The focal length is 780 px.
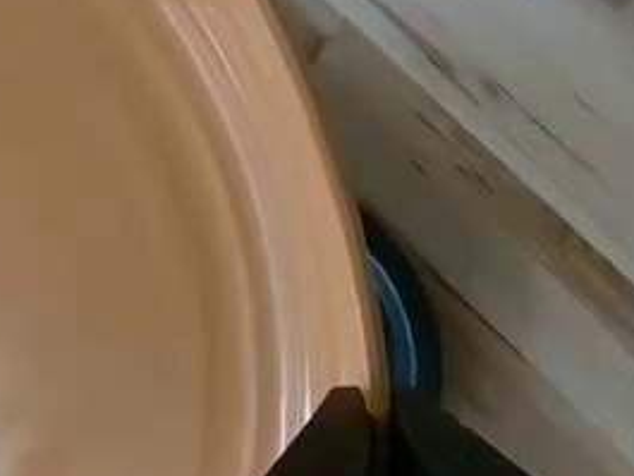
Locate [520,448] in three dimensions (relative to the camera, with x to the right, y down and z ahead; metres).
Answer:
(0.074, 0.077, 0.276)

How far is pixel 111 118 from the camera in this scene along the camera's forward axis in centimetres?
14.5

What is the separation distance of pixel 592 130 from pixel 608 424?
0.327 feet

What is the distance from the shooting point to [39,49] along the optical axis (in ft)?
0.485

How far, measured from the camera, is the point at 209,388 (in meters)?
0.146

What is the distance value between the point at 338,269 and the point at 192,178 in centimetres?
3.8

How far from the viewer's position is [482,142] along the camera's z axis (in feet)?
0.894

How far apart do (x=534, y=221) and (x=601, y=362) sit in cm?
5.3

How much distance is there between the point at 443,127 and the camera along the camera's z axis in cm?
27.8

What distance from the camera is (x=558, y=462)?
0.888 ft

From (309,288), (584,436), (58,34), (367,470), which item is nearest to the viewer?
(367,470)

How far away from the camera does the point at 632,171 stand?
252mm

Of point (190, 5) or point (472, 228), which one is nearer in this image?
point (190, 5)

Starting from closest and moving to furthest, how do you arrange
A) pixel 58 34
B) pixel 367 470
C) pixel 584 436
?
1. pixel 367 470
2. pixel 58 34
3. pixel 584 436

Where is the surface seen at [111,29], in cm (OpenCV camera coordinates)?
(-3.6, -3.6, 13.9)

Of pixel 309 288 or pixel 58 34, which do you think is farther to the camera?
pixel 58 34

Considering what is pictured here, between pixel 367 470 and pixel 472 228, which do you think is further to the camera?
pixel 472 228

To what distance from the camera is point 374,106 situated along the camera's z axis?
0.289m

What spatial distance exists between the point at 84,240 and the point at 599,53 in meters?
0.179

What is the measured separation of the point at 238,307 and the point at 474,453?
6.5 centimetres

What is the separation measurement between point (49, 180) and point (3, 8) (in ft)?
0.109

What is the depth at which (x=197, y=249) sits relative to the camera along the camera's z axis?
0.466ft

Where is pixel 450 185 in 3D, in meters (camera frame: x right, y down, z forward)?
(0.048, -0.018, 0.279)
